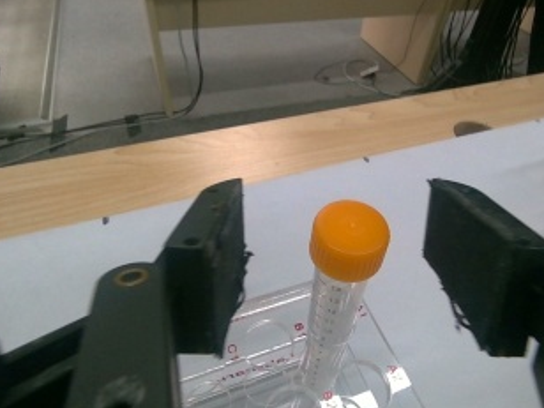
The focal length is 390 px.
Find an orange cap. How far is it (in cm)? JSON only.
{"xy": [350, 241], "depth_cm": 9.9}
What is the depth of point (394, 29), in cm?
184.4
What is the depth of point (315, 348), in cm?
13.1
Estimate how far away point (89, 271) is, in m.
0.225
